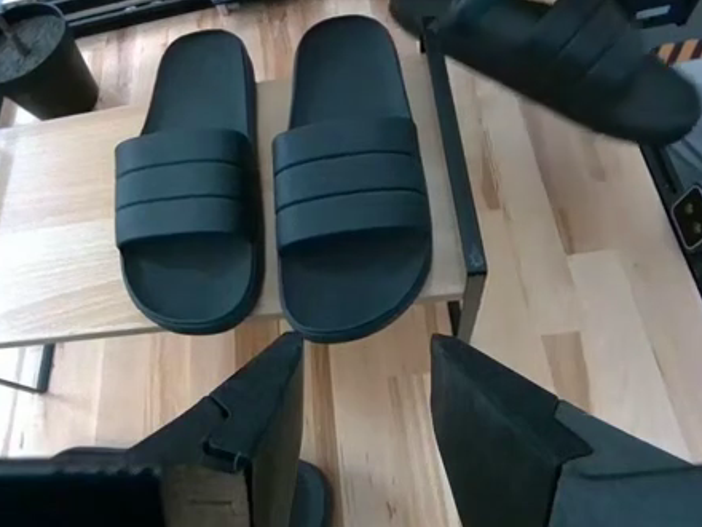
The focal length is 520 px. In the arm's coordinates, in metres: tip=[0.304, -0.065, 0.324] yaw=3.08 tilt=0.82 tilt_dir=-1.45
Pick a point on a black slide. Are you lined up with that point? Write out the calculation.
Black slide: at (350, 184)
Going straight down, the gripper lands at: (421, 479)
Gap right in the picture ≈ -0.023 m
Gap up in the picture ≈ 0.143 m
Picture right, in the arm's axes = (cos(yaw), sin(yaw)) = (cos(3.08), sin(3.08)) = (-0.998, 0.062)
Picture up, in the arm's axes = (-sin(yaw), cos(yaw)) = (-0.062, -0.998)
Move = gap right × picture right + gap up × picture up = -0.023 × (-0.998, 0.062) + 0.143 × (-0.062, -0.998) = (0.014, -0.144) m
Goal = tip + move = (0.304, -0.065) + (0.014, -0.144) = (0.318, -0.209) m
Length of the move = √(0.014² + (-0.144)²) = 0.145 m
Lined up (within 0.02 m)? 0.145 ≥ 0.02, so no
